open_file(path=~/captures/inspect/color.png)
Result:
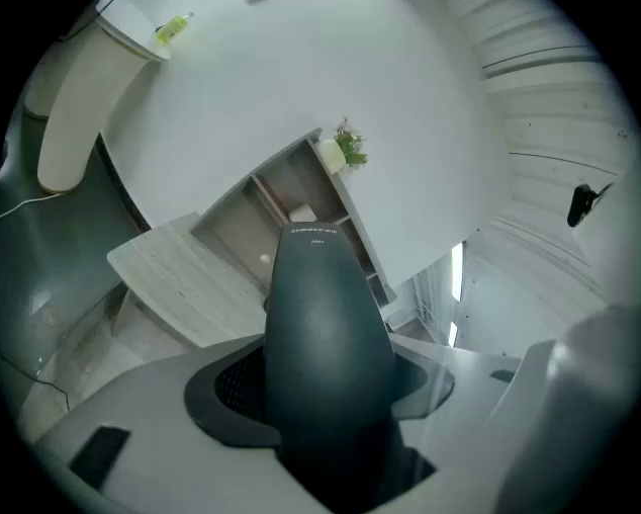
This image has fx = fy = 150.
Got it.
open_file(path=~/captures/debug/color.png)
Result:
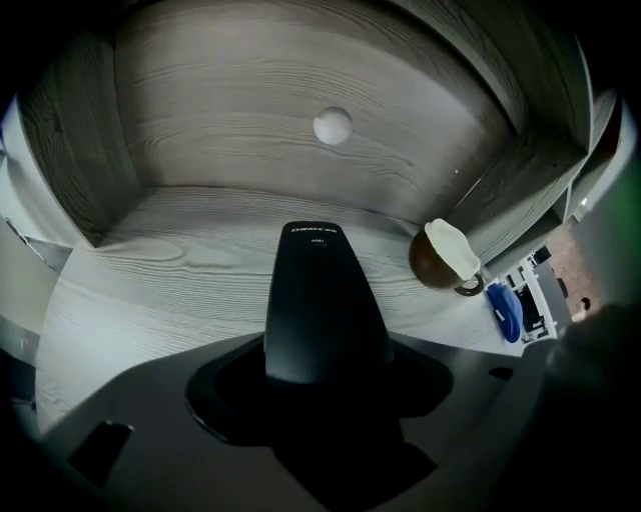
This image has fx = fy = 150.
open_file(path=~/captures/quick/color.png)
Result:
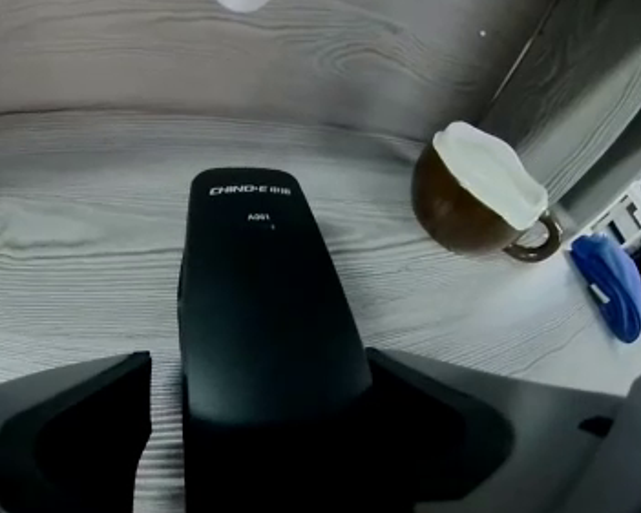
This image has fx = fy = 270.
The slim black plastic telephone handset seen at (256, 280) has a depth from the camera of 0.105 m.
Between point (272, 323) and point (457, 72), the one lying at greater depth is point (457, 72).
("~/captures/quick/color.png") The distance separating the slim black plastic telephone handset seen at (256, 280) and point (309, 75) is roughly 0.189 m.
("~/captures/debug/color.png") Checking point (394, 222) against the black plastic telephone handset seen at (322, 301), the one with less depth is the black plastic telephone handset seen at (322, 301).
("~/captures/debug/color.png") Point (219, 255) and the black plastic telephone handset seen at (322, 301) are 0.110 m apart.
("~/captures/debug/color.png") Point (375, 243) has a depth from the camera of 0.207 m.
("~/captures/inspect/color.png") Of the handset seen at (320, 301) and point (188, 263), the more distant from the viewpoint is point (188, 263).
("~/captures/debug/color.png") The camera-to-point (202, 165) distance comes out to 0.159 m.
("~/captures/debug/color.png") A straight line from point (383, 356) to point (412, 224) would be 0.278 m long.
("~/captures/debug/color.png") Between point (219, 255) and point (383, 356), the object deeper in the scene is point (219, 255).
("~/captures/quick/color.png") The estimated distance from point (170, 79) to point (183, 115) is 0.032 m.
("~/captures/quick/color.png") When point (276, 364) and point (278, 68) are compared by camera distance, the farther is point (278, 68).
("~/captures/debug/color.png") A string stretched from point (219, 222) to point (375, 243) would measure 0.204 m.
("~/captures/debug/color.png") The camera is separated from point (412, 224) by 0.280 m.
